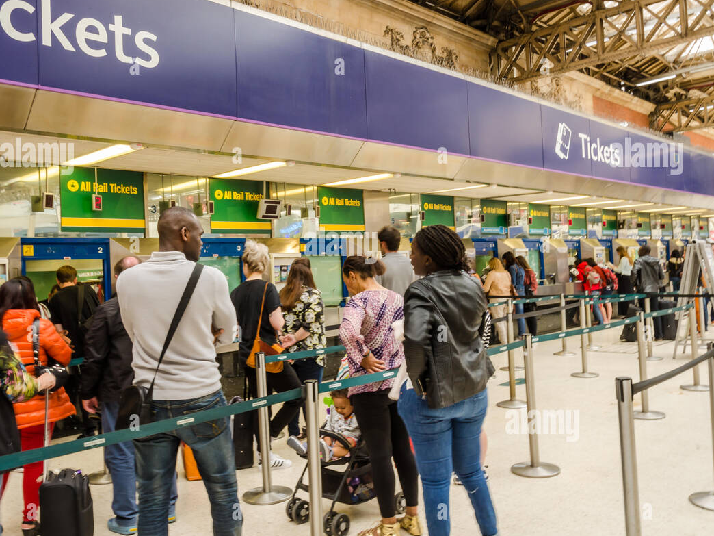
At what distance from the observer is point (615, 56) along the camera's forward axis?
36.3 ft

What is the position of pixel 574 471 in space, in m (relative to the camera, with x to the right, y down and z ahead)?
(1.45, 1.36, 3.93)

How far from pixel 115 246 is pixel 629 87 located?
1659cm

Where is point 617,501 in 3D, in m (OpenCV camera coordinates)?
(1.51, 1.36, 3.42)

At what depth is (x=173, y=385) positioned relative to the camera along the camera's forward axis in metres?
2.19

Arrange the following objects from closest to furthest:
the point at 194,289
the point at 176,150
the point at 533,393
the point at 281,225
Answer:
the point at 194,289
the point at 533,393
the point at 176,150
the point at 281,225

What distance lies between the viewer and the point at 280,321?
13.6 feet

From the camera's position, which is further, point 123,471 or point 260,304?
point 260,304

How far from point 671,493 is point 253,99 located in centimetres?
460

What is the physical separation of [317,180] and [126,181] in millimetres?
2520

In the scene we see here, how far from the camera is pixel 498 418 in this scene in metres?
5.29

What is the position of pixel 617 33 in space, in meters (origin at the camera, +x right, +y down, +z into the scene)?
(4.78, -4.29, 10.95)

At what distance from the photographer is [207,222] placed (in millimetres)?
7016

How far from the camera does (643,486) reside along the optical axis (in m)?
3.68

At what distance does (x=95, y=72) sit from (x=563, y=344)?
7.51m

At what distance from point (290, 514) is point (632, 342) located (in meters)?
8.20

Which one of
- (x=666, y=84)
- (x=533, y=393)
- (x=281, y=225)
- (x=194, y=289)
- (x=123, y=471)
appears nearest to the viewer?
(x=194, y=289)

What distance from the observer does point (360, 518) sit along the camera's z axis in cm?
332

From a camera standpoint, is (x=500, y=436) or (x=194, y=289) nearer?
(x=194, y=289)

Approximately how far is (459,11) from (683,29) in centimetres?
398

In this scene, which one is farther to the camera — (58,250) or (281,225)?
(281,225)

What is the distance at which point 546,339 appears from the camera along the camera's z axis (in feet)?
13.9

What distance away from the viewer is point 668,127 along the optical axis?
20059 mm
